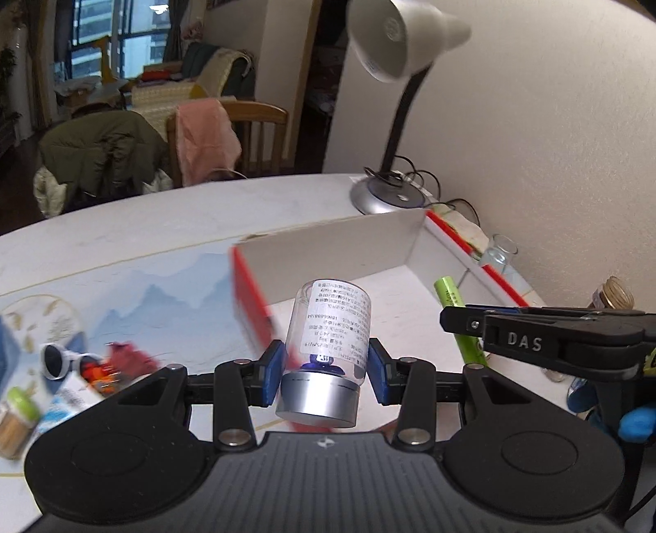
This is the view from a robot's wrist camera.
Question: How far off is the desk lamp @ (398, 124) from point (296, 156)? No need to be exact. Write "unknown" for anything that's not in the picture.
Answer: Estimated: 2.06 m.

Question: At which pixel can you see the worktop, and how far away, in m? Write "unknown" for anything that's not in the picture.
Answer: (123, 229), 0.44 m

